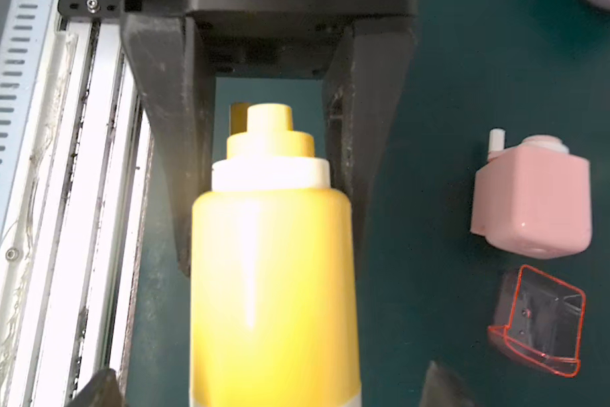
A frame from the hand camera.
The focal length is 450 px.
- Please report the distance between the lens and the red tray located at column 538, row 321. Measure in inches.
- It's about 14.2 in away.
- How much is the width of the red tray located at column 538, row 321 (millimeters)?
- Close to 70 mm.
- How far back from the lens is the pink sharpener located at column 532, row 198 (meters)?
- Around 0.317 m.
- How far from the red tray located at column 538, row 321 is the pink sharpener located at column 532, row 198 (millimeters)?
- Just about 112 mm.
